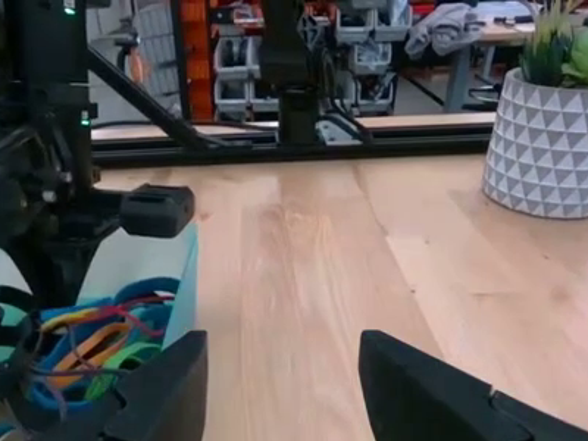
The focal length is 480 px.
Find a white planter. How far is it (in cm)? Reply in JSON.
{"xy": [568, 133], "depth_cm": 43.3}
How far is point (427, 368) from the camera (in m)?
0.084
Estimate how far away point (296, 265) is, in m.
0.433
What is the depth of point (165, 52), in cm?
241.1
